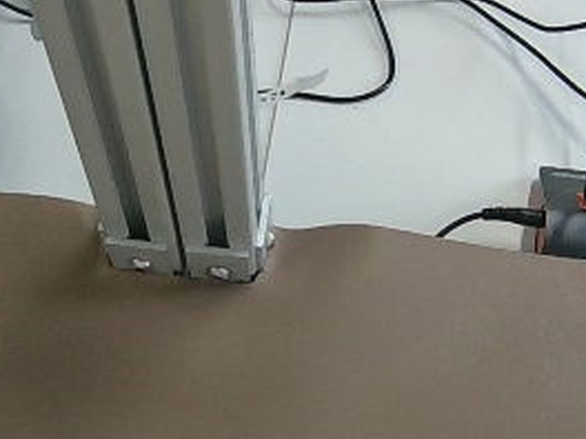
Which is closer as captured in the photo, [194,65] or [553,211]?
[194,65]

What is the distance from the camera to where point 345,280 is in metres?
0.431

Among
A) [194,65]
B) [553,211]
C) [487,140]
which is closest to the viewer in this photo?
[194,65]

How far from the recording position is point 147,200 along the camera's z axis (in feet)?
1.276

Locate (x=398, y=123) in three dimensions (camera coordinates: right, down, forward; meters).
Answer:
(0.062, -0.057, 0.605)

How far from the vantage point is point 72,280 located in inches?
17.05

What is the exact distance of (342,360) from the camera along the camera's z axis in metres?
0.413

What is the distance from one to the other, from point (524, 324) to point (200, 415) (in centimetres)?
13.6

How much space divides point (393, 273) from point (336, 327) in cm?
3.5

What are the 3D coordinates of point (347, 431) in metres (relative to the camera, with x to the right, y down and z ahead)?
(0.021, 0.082, 0.398)

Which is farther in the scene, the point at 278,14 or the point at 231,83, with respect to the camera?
the point at 278,14

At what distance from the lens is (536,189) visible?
0.563 metres

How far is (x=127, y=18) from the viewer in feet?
0.996

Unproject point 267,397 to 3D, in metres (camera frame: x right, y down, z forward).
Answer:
(-0.010, 0.071, 0.406)

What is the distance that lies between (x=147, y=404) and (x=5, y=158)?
24.7cm

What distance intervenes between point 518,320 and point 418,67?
245 millimetres

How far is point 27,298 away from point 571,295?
0.227 metres

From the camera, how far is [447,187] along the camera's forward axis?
0.578 m

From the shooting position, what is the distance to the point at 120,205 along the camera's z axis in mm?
396

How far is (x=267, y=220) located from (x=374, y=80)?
0.744ft

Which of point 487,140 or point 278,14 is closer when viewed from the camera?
point 487,140

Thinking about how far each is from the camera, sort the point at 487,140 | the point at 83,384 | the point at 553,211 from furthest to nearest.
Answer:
the point at 487,140, the point at 553,211, the point at 83,384

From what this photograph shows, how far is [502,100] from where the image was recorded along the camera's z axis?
611mm
